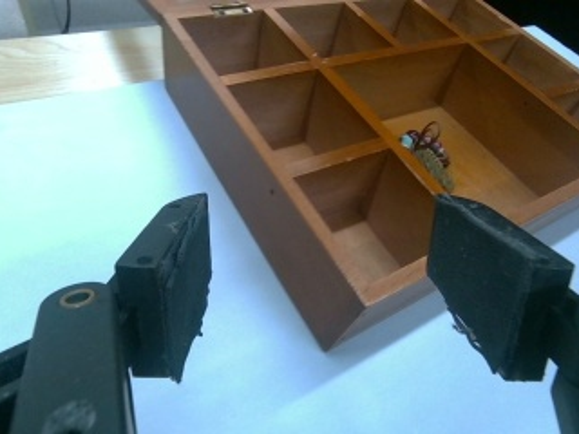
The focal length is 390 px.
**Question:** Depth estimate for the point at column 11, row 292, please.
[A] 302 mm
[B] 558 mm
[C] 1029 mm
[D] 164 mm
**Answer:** D

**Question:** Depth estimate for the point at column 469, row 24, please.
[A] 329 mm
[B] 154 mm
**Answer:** A

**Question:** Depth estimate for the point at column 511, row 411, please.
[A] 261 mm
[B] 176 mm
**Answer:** B

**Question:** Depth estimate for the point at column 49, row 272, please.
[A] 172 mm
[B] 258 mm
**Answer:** A

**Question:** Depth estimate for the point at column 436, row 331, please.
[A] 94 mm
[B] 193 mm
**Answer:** B

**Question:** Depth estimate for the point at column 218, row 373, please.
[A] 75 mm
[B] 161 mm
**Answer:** B

